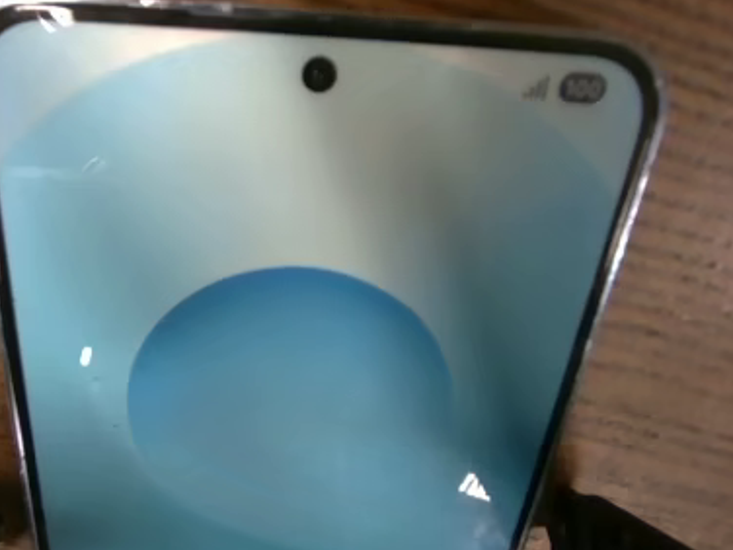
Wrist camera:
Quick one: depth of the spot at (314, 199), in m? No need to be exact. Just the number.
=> 0.07
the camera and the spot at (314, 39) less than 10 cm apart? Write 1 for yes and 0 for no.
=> 1
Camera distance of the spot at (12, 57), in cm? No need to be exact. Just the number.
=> 6
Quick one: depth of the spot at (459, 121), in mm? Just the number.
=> 72
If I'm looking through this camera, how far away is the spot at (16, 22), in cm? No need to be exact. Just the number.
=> 6
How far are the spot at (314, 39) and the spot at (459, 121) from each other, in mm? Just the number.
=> 18
